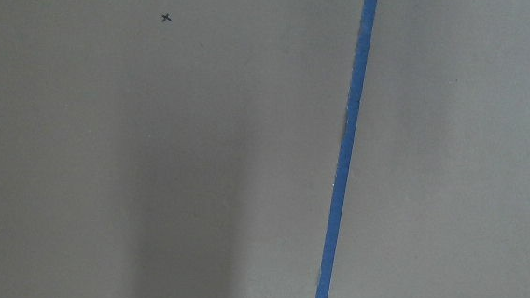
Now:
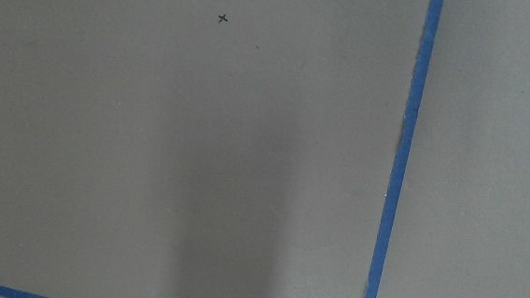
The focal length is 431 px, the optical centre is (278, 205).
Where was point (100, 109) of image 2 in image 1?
[46, 113]
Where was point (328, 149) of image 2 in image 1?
[276, 143]
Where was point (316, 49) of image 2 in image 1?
[259, 46]
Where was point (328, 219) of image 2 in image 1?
[280, 211]
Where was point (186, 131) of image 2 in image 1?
[134, 131]
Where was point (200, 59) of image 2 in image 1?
[144, 59]
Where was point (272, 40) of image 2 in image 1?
[216, 38]
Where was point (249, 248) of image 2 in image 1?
[204, 243]
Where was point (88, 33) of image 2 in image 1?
[30, 36]
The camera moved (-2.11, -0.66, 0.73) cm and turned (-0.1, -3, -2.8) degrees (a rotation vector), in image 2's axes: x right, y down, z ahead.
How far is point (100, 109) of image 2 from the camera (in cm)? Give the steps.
In image 1: (46, 113)
Lens distortion: small
With the camera's turn undone = (46, 113) rotated by (0.1, 3, 2.8) degrees = (79, 104)
Parallax in x = 79 − 100 = -21 px
Pixels from centre = 79 − 278 = -199 px
Depth = (focal length × move right − pixels from centre × move ahead) ÷ parallax = (431 × (-2.11) − (-199) × 0.73) ÷ (-21) = (-909.41 − (-145.27)) ÷ (-21) = -764.14 ÷ (-21) = 36.4 cm
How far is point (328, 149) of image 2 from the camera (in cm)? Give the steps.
In image 1: (276, 143)
Lens distortion: small
With the camera's turn undone = (276, 143) rotated by (0.1, 3, 2.8) degrees = (302, 143)
Parallax in x = 302 − 328 = -26 px
Pixels from centre = 302 − 278 = 24 px
Depth = (focal length × move right − pixels from centre × move ahead) ÷ parallax = (431 × (-2.11) − 24 × 0.73) ÷ (-26) = (-909.41 − 17.52) ÷ (-26) = -926.93 ÷ (-26) = 35.7 cm
